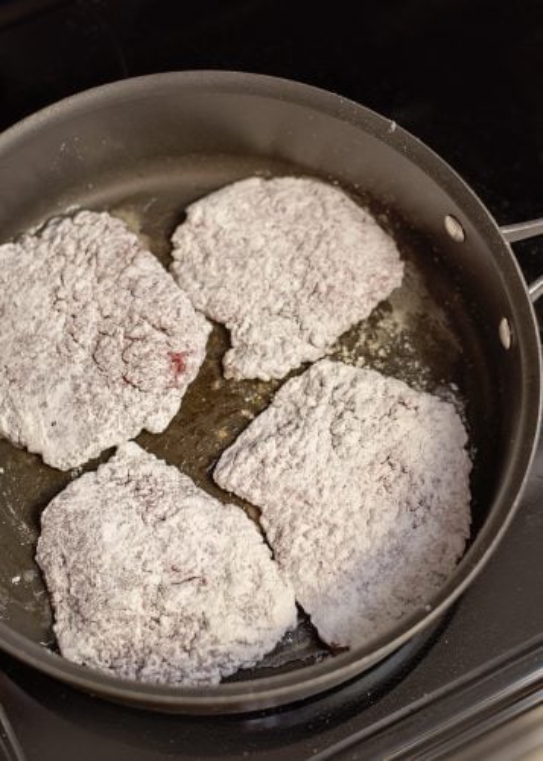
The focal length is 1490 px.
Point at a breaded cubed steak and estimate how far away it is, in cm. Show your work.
Pixel: (355, 493)
Edges: (318, 362), (394, 624)
Size in pixels = √((394 − 318)² + (624 − 362)²) = 273 px
Real size ≈ 12.3 cm
Depth = focal length × real size / size in pixels = 1490 × 12.3 / 273 = 67.1 cm
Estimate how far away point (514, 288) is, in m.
0.650
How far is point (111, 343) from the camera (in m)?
0.705
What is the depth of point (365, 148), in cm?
71.3
